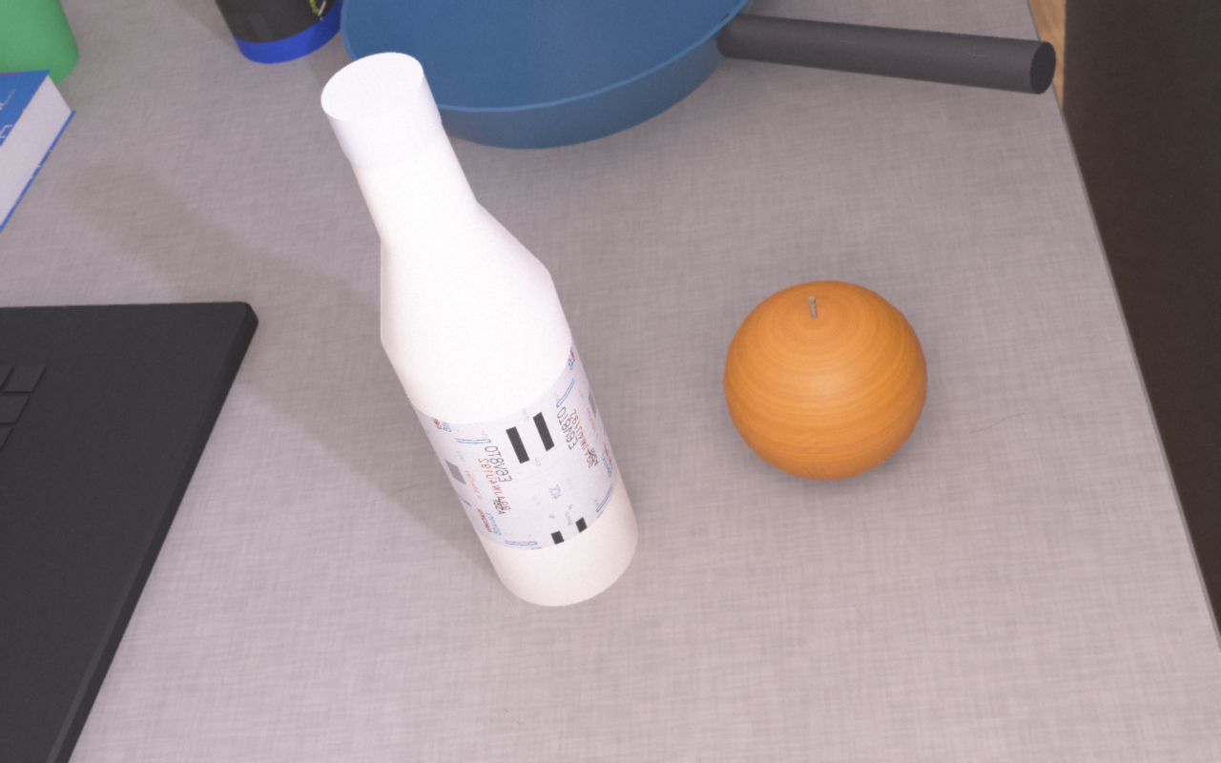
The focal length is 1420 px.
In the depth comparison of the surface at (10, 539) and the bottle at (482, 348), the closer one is the bottle at (482, 348).
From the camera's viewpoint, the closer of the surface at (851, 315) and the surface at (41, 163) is the surface at (851, 315).
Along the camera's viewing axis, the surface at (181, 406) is 25.7 inches out.
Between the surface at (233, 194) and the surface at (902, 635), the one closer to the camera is the surface at (902, 635).
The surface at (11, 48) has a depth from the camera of 33.3 inches.
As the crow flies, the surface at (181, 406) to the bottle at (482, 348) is 10.2 inches.
